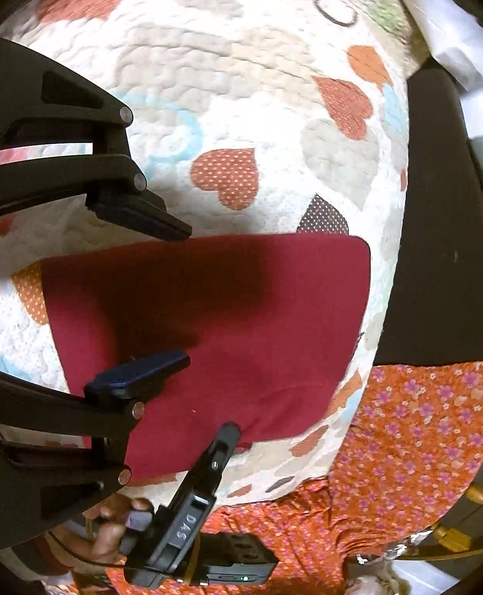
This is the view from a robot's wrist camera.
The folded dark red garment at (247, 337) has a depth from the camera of 17.6 centimeters.
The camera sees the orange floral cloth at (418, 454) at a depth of 31.3 centimeters.
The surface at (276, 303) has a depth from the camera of 17.7 centimeters.
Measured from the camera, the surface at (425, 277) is 32.6 centimeters away.
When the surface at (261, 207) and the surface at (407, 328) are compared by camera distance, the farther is the surface at (407, 328).
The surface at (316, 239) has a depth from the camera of 19.1 centimeters.
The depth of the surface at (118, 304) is 13.5 centimeters.
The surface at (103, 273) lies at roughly 12.8 centimeters from the camera.
